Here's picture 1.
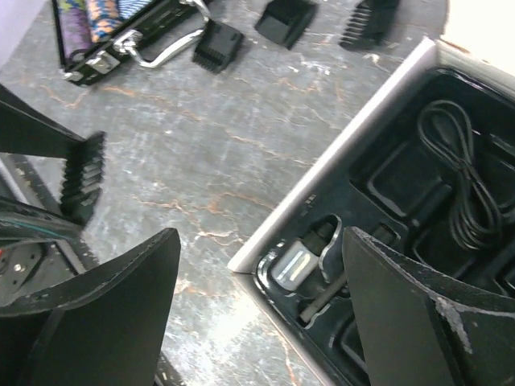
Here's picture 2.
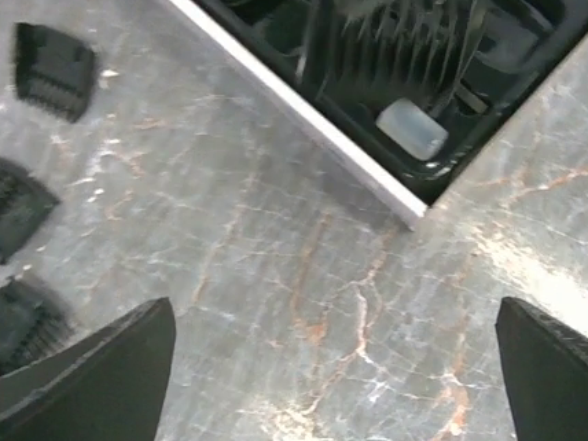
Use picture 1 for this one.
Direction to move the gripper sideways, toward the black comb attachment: left.
